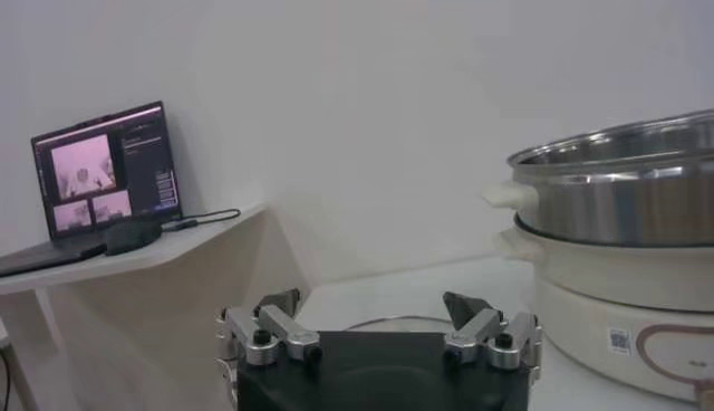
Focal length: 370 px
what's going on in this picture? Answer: a robot gripper with two metal-jointed fingers points at a white surface, with a cream and steel steamer-style cooker on the right and an open laptop on a white shelf to the left.
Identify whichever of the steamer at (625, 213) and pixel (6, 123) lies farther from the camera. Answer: pixel (6, 123)
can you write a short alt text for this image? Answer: gripper's view of a white tabletop with a cooker on one side and a laptop on the other.
